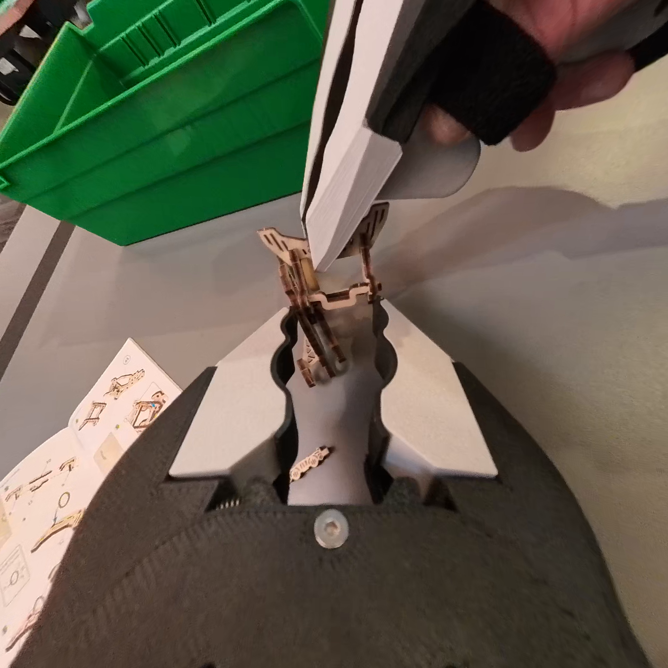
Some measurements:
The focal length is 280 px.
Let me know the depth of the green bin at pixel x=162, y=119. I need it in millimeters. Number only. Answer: 165
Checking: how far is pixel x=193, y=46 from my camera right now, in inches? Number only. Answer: 11.2
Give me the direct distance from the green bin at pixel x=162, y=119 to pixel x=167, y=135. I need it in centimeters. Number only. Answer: 1.1
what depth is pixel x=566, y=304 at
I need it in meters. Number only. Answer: 0.133
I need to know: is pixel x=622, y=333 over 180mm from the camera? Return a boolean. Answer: False
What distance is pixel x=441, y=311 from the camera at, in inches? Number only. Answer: 6.1
